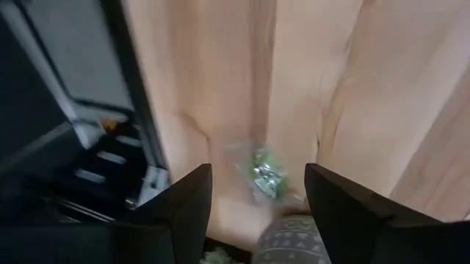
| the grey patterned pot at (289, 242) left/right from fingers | Right 2.6 centimetres |
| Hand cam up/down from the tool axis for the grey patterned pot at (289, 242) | Down |
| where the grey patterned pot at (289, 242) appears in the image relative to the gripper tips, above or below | Below |
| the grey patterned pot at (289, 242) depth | 17.3 centimetres |
